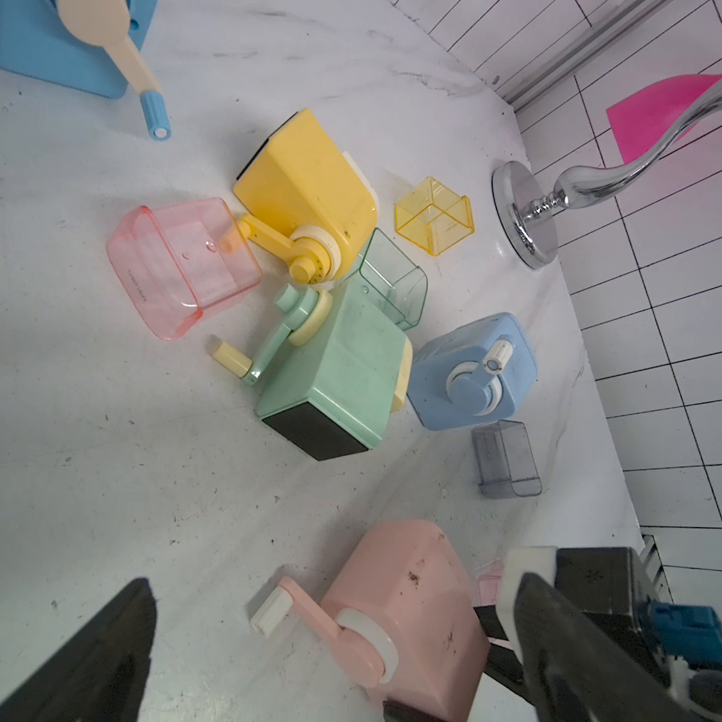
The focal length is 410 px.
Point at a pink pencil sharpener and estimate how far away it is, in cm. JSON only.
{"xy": [184, 264], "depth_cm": 18.8}
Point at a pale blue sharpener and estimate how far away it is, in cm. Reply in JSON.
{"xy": [468, 387], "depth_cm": 26.8}
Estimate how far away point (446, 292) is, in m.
0.407
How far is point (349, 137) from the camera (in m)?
0.359
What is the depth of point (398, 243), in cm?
37.2
